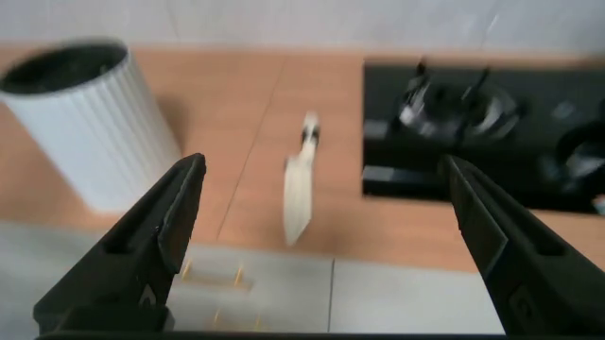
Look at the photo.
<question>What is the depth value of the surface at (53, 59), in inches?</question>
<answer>~15.0 inches</answer>
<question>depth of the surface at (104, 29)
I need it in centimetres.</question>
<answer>~87.1 centimetres</answer>
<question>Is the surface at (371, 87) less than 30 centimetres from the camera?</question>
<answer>no</answer>
